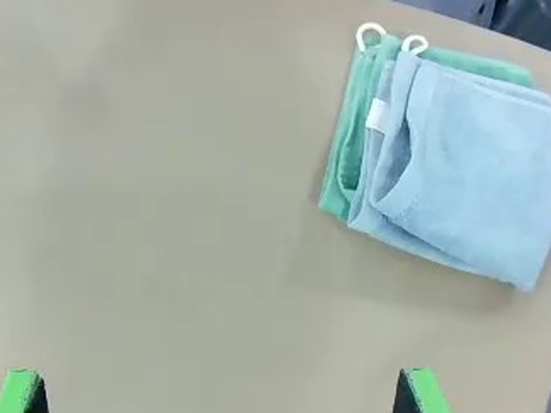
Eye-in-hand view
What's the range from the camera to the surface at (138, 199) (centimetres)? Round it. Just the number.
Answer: 55
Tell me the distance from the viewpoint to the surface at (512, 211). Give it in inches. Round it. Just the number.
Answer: 19
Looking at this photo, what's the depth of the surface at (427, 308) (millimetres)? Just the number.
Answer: 522
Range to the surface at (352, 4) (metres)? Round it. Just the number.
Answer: 0.59
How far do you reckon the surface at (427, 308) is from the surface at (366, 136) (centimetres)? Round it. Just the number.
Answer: 16
